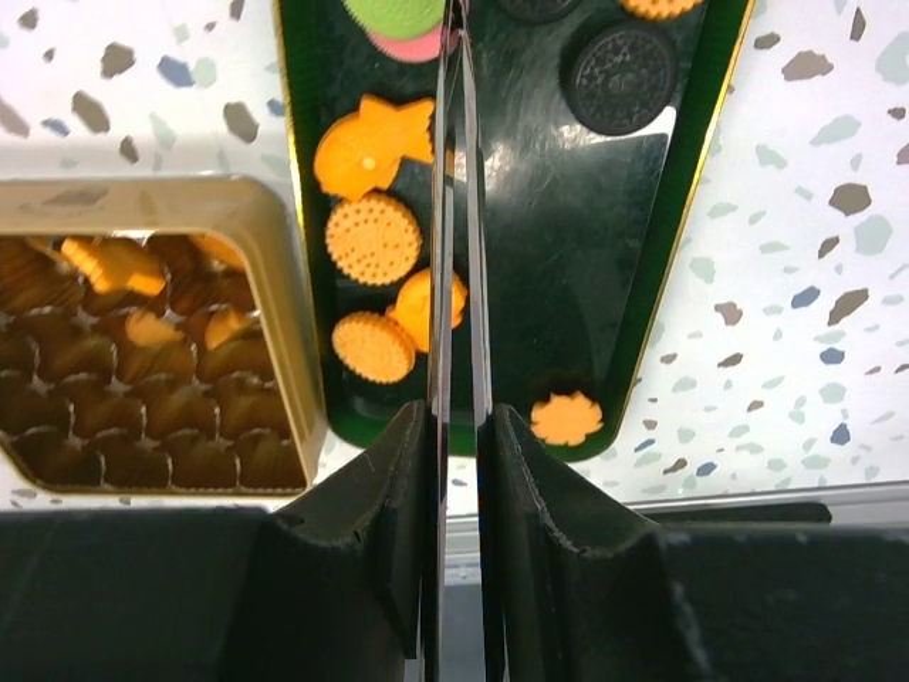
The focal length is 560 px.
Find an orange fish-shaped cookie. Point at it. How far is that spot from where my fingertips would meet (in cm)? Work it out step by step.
Where the fingertips would meet: pixel (460, 417), depth ~ 14.9 cm
Orange fish-shaped cookie: pixel (361, 149), depth ~ 24.7 cm
Ahead = object depth - fingertip depth = 24.7 - 14.9 = 9.8 cm
Right of the fingertips ~ -4.5 cm
Down from the fingertips ~ -10.6 cm
Distance = sqrt(ahead**2 + right**2 + down**2) = sqrt(9.8**2 + (-4.5)**2 + (-10.6)**2) = 15.1 cm
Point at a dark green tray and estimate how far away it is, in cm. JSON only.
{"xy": [583, 212], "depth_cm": 28.2}
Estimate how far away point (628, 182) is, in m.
0.27
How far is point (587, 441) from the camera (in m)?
0.36
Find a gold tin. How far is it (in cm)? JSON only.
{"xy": [181, 405], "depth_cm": 33.1}
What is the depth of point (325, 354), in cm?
31.9
